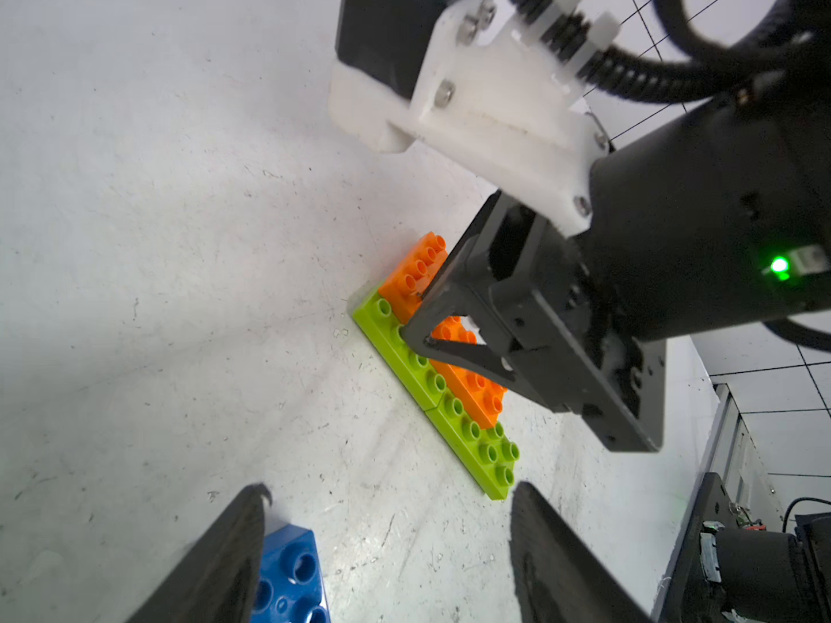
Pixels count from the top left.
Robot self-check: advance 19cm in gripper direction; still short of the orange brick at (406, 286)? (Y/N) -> N.
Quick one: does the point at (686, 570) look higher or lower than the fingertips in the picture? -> Lower.
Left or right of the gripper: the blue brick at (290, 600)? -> left
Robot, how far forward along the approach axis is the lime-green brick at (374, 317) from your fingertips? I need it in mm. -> 102
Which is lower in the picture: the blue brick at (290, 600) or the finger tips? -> The blue brick at (290, 600).
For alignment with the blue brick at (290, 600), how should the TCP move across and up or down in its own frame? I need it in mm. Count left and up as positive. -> (25, -57)
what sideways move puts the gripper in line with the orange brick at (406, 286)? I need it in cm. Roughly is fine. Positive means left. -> -2
